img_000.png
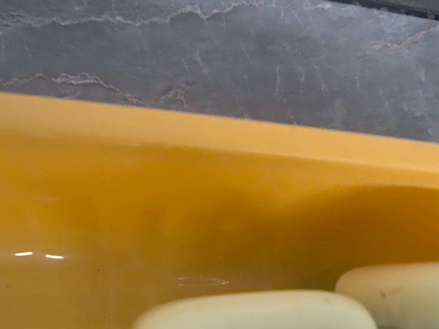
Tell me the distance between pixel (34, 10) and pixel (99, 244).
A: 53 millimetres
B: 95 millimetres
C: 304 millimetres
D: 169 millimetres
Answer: B
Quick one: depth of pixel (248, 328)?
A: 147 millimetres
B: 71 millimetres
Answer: B
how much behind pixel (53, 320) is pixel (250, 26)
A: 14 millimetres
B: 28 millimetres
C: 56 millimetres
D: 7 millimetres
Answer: C
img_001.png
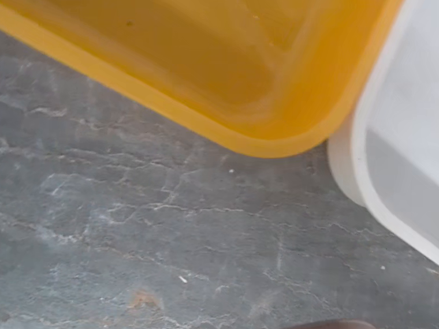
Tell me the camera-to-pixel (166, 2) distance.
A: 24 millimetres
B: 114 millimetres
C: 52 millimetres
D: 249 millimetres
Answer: D
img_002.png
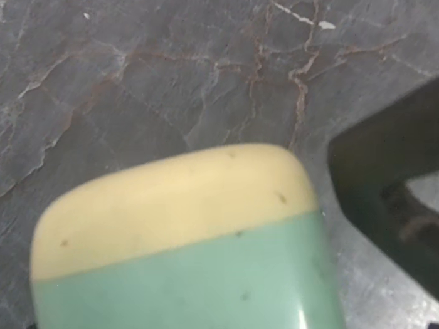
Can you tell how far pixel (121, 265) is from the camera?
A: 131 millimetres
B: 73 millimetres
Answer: B
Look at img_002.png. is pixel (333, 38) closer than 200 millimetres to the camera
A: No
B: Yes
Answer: B
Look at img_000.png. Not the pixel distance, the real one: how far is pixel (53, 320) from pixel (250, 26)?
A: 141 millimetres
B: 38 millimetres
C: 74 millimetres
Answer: A
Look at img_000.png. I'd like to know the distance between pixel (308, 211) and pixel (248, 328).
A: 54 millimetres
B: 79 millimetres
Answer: A
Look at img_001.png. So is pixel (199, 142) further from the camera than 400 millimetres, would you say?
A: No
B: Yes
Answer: A
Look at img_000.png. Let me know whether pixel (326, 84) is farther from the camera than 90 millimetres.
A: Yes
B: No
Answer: A
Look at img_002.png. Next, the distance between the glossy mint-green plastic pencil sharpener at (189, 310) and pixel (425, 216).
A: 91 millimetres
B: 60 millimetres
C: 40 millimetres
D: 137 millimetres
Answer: C
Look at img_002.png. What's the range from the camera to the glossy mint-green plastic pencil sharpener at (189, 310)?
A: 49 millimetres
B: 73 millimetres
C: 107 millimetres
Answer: B
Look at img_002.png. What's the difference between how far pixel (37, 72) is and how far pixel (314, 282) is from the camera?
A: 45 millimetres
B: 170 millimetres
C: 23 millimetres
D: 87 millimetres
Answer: D
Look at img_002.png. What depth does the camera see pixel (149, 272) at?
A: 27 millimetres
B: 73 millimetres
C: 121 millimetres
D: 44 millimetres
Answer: B
